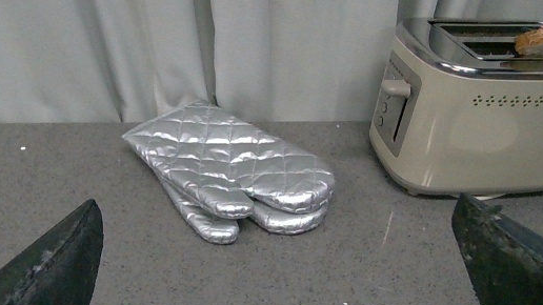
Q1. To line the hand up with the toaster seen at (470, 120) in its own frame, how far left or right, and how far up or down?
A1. 25.2cm right and 15.1cm down

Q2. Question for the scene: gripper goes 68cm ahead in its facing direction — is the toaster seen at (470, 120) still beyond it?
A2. no

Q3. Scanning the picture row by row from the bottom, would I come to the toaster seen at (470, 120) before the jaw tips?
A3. no

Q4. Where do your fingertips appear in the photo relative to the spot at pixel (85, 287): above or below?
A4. above

